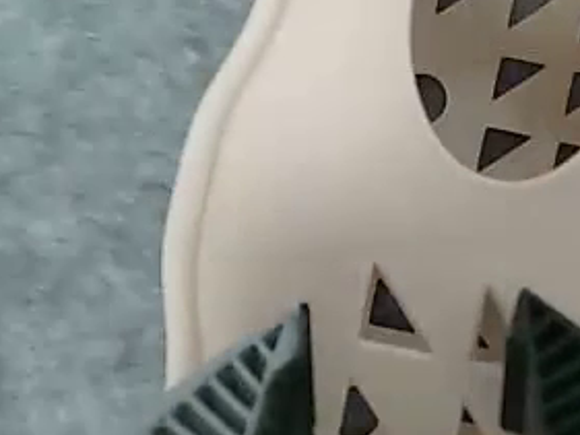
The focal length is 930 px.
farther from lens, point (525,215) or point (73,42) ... Point (73,42).
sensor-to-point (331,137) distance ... 157mm.
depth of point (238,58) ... 160mm.
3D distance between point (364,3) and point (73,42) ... 95mm.
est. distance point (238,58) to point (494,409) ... 72mm.
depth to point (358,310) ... 149mm.
